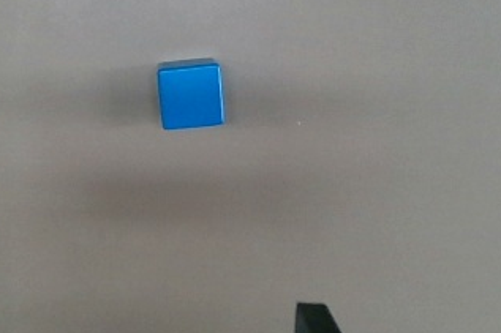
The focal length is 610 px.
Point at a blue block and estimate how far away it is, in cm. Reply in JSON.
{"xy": [190, 86], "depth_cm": 48.7}
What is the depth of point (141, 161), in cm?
54.6
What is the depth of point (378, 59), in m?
0.530
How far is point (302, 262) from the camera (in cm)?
56.2
